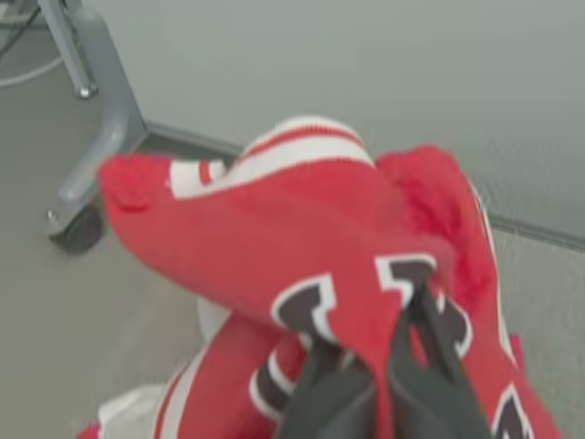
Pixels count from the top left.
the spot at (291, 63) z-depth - 70 cm
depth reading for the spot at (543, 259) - 39 cm
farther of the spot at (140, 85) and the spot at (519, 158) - the spot at (140, 85)
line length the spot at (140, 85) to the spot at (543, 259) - 62 cm
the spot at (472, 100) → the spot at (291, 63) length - 21 cm
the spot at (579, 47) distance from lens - 53 cm
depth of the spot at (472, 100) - 63 cm
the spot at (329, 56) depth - 67 cm
